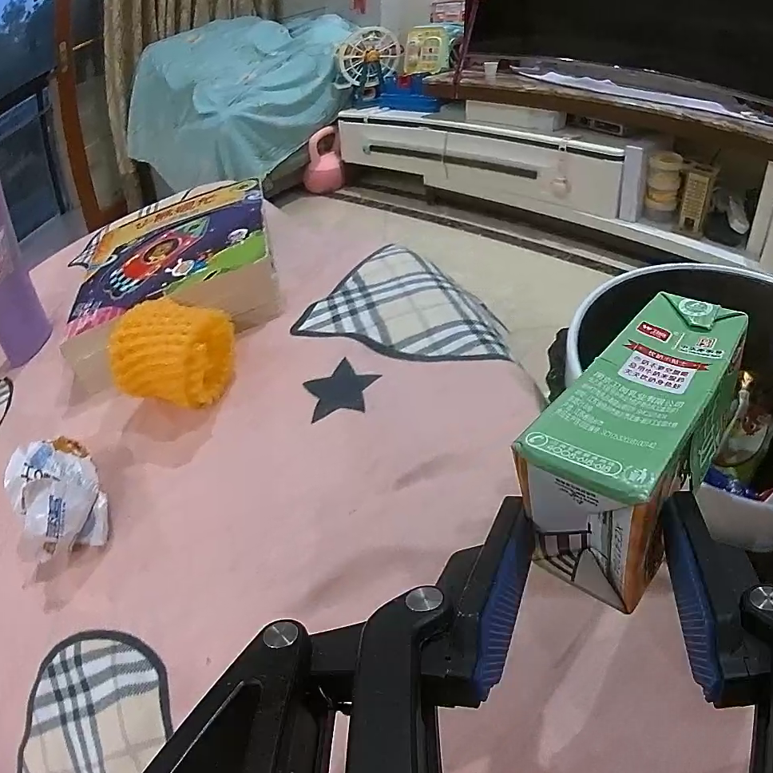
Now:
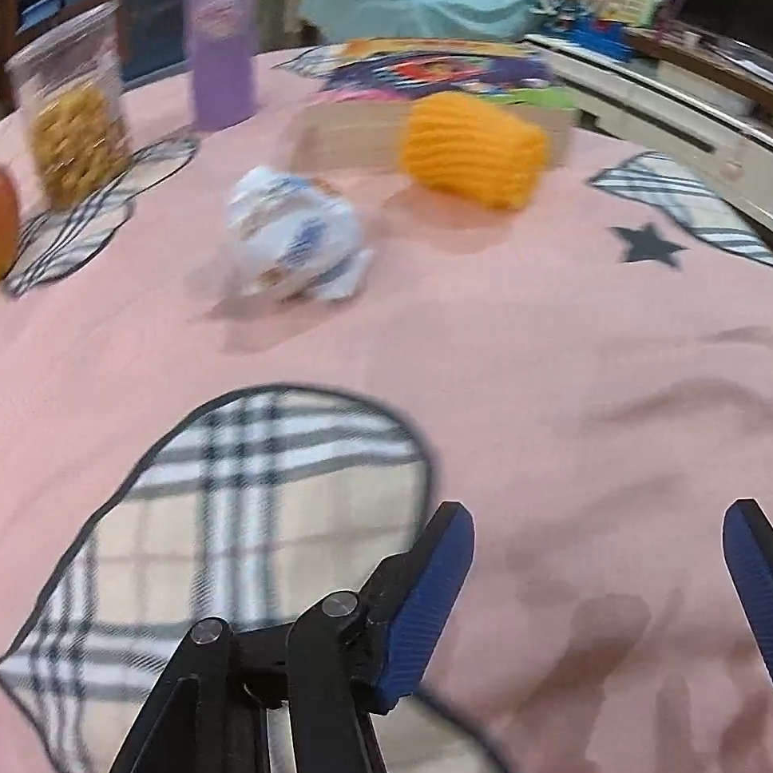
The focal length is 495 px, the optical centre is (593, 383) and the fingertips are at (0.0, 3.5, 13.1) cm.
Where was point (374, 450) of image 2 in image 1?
[134, 681]
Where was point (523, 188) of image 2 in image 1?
[210, 380]
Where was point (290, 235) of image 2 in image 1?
[46, 511]
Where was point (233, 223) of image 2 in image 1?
[15, 506]
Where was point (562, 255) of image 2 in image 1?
[257, 436]
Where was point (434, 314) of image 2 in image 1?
[161, 538]
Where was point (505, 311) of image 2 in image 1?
[205, 523]
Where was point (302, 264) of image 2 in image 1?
[61, 532]
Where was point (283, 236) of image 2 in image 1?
[43, 512]
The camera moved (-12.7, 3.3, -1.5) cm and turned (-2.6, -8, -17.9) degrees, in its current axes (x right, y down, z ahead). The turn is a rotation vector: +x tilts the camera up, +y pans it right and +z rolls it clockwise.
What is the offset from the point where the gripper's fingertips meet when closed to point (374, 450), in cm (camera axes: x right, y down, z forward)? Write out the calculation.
In image 1: (134, 681)
Lens distortion: too large to triangulate
Depth by eye ~ 15.0 cm
Right of the camera ~ -7.2 cm
Down from the camera ~ 2.2 cm
Offset = (right, down, depth) - fingertips = (-7.2, 2.2, 15.0) - (0.0, 3.5, 13.1) = (-7.2, -1.3, 1.9) cm
Between the fingers? no
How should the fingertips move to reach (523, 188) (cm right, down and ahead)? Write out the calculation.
In image 1: (210, 380)
Lens distortion: too large to triangulate
Depth by eye ~ 24.8 cm
Right of the camera ~ -3.8 cm
Down from the camera ~ -10.5 cm
Offset = (right, down, depth) - fingertips = (-3.8, -10.5, 24.8) - (0.0, 3.5, 13.1) = (-3.8, -14.0, 11.7) cm
Between the fingers? no
